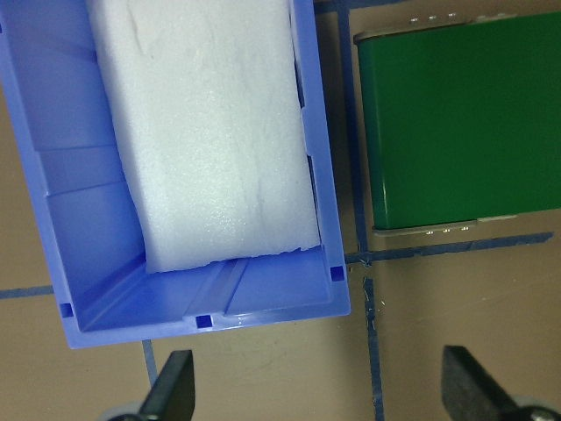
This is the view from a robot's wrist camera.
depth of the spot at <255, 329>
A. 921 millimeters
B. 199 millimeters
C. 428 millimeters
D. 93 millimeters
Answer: C
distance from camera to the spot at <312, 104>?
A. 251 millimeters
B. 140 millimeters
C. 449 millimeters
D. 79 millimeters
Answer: A
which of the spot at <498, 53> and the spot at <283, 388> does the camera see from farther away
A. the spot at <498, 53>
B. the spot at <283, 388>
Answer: B
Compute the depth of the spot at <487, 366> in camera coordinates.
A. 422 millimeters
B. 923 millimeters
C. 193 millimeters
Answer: A
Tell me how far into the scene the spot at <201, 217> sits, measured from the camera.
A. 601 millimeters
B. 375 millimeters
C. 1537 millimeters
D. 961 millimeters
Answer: B
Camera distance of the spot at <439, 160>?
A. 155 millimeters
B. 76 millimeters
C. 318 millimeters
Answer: C
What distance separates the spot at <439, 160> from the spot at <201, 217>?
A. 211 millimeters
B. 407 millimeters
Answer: A
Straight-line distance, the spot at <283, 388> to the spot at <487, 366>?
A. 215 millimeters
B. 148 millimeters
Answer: A
